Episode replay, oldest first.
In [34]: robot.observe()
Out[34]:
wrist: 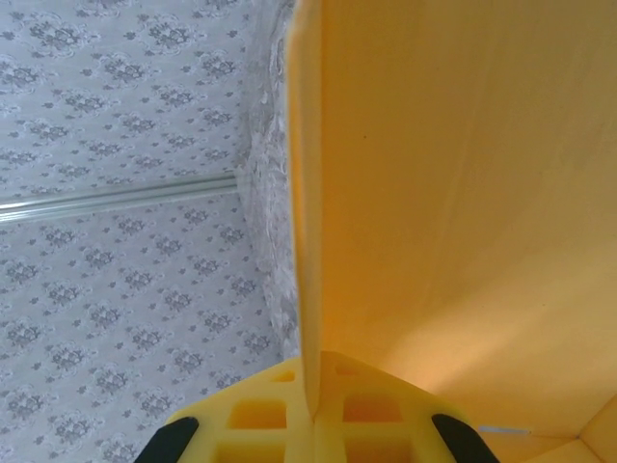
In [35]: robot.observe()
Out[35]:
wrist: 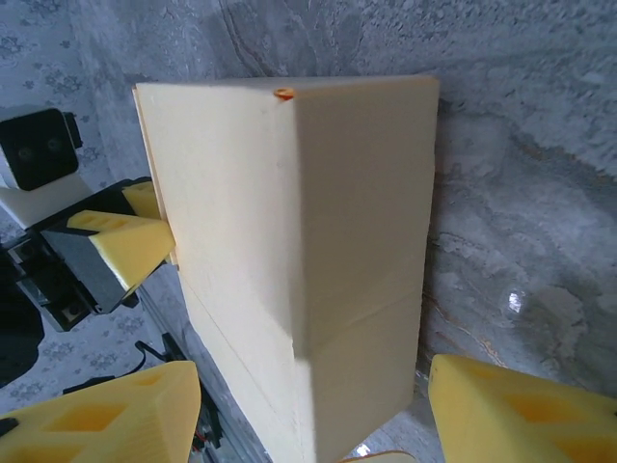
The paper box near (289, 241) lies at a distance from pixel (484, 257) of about 5.2 centimetres.
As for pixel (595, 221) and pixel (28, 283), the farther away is pixel (28, 283).
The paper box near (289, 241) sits 8.1 centimetres from the camera.
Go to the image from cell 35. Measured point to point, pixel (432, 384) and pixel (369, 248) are 3.7 centimetres apart.
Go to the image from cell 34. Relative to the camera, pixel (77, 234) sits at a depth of 73.0 centimetres.
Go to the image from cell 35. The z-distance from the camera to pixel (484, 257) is 9.7 centimetres.
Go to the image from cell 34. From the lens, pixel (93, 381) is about 63.8 centimetres away.
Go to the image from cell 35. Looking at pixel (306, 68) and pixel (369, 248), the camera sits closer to pixel (369, 248).
